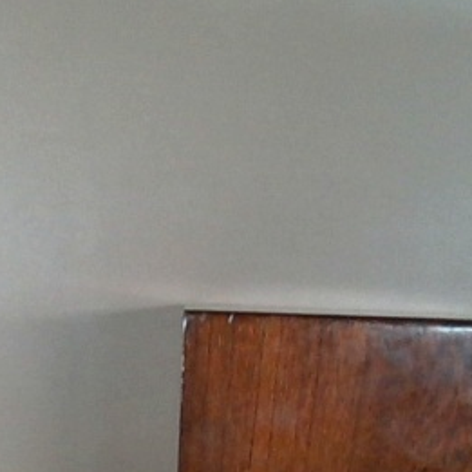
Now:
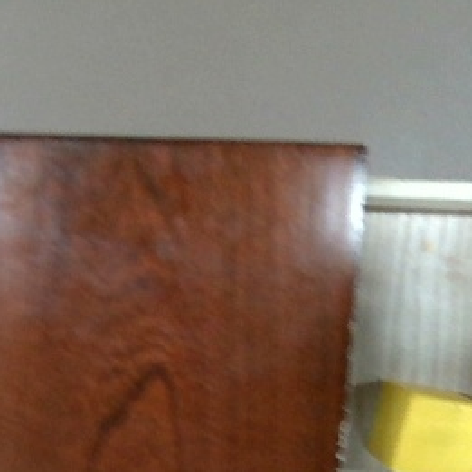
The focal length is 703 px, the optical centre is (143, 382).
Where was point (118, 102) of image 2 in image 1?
[340, 233]
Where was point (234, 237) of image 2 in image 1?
out of view
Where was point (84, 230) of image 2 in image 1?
[406, 406]
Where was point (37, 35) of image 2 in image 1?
[263, 170]
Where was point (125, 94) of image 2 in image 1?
[347, 226]
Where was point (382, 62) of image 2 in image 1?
out of view
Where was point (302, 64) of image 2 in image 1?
out of view
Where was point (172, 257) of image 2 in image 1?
out of view
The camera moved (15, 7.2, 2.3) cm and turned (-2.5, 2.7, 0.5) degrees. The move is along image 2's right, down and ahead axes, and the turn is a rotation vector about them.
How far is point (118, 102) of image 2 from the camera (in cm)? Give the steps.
Match in image 1: (340, 233)
Lens distortion: small
Without the rotation = (340, 233) rotated by (2.5, -2.7, -0.5) degrees = (305, 201)
Parallax in x = 305 - 118 = 187 px
Pixels from centre = 305 - 143 = 162 px
Depth = (focal length × move right - pixels from centre × move ahead) / parallax = (703 × 15 - 162 × 2.3) / 187 = (10545 - 372.6) / 187 = 10172.4 / 187 = 54.4 cm
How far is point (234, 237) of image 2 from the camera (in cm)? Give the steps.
Match in image 1: out of view, so can't triangulate
Estimated depth ≈ 35.2 cm
